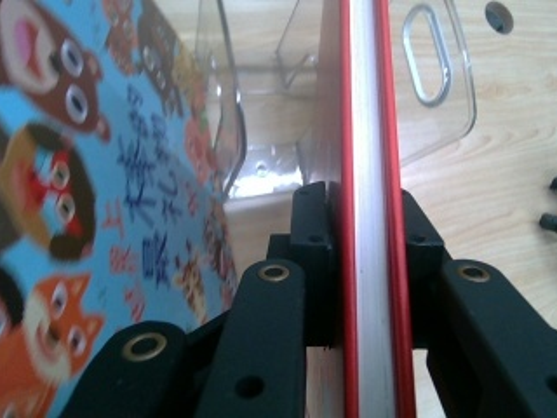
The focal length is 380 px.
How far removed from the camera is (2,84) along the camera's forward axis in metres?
0.110

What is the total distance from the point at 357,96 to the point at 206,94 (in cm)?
28.5

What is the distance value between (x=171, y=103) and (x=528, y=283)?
0.422 metres

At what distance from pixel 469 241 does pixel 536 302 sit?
11.4cm

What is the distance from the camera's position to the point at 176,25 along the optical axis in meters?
0.364

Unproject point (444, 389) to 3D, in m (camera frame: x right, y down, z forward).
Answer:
(0.033, 0.036, 0.072)

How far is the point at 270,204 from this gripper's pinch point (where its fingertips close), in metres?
0.243

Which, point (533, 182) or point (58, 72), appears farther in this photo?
point (533, 182)

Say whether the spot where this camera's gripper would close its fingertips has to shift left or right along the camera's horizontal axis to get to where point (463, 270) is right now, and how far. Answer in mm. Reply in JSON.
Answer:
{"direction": "right", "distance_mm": 18}

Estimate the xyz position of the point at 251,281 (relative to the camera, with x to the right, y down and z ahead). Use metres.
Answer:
(-0.005, 0.014, 0.074)

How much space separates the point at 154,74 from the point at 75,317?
0.156 m

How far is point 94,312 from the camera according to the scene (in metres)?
0.129

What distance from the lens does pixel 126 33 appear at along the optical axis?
198 mm

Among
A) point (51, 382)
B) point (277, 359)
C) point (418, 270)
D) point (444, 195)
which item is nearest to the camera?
point (277, 359)

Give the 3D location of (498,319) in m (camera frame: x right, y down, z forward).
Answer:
(0.037, 0.018, 0.059)

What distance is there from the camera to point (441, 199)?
1.319ft

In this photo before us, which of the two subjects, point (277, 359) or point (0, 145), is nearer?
point (277, 359)

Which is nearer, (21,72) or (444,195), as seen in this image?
(21,72)

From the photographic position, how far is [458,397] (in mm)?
67

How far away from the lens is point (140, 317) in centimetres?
15.5

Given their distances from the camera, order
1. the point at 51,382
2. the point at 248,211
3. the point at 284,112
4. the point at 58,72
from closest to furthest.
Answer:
the point at 51,382, the point at 58,72, the point at 248,211, the point at 284,112

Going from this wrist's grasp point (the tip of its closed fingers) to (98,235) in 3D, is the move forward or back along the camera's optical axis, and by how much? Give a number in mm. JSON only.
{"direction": "forward", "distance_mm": 30}

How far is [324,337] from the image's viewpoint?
8.7 centimetres

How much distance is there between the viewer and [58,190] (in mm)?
124

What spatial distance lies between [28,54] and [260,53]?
284mm

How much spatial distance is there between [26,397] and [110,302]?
4.4cm

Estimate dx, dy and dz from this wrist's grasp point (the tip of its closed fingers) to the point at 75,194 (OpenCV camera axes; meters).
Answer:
(-0.087, -0.007, 0.022)
